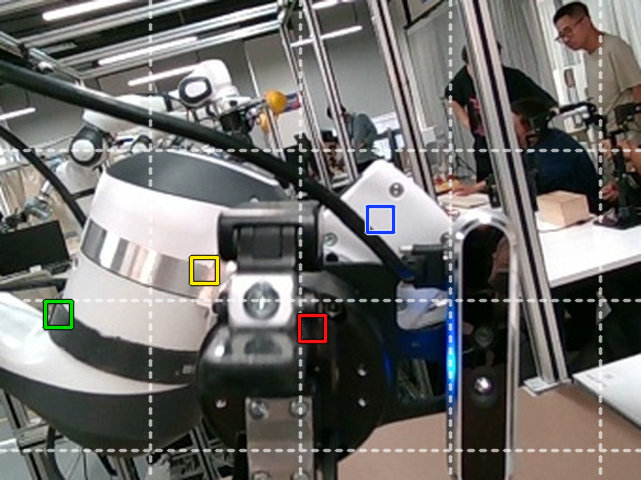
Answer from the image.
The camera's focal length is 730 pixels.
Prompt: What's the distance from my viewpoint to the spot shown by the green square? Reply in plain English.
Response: The camera sees the spot shown by the green square at a depth of 14.3 inches.

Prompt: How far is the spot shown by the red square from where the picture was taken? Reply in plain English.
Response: The depth of the spot shown by the red square is 6.5 inches.

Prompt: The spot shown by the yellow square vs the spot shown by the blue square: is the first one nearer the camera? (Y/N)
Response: N

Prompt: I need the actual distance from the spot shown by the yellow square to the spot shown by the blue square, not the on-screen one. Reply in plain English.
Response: Straight-line distance, the spot shown by the yellow square to the spot shown by the blue square: 3.6 inches.

